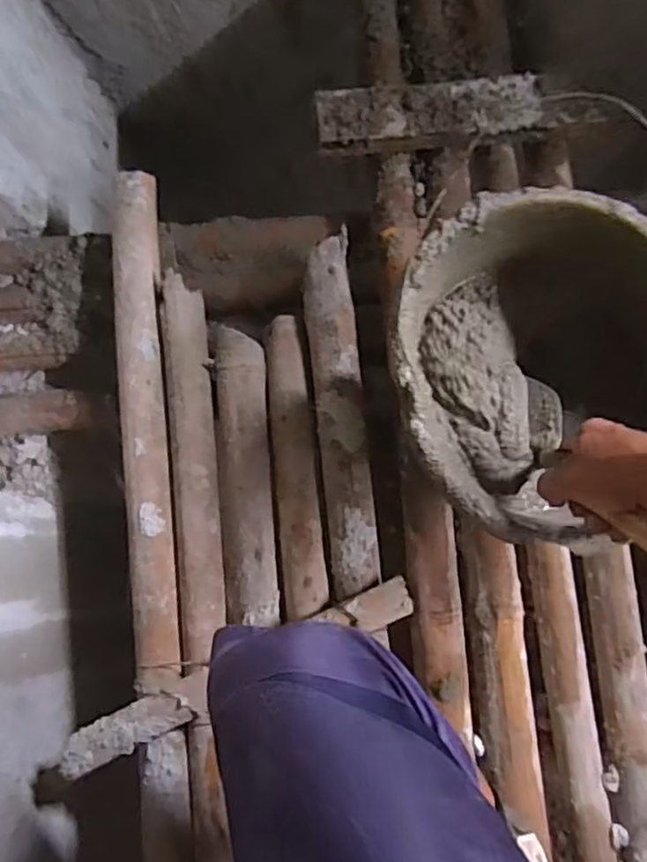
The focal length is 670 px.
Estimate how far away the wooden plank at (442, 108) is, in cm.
73.7
